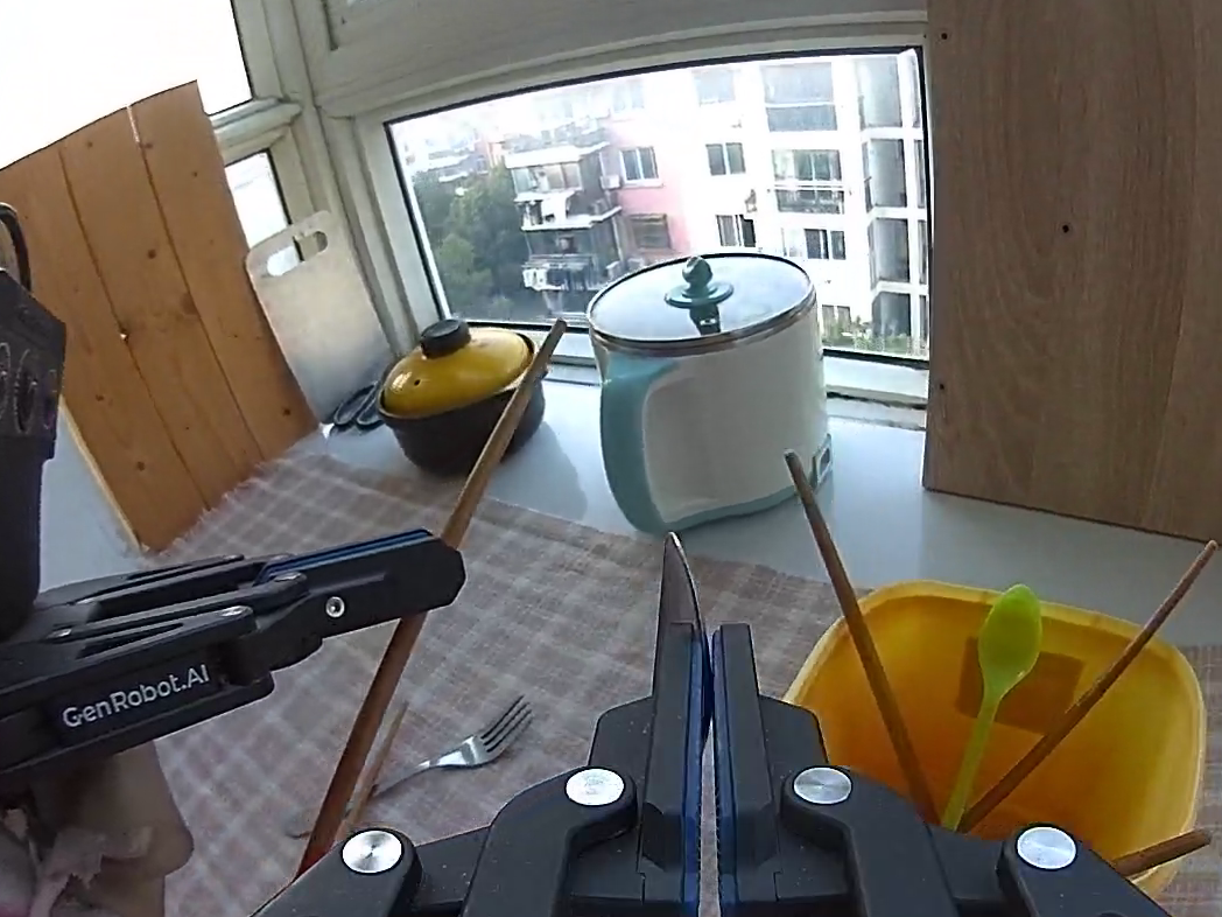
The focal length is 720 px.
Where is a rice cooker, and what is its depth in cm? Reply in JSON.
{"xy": [709, 349], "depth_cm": 45.1}
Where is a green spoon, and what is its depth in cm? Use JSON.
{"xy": [1013, 628], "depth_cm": 24.3}
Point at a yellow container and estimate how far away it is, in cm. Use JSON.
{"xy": [1117, 785], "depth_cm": 23.6}
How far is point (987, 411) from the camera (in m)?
0.477
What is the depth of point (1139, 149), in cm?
34.9
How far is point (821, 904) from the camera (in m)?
0.066
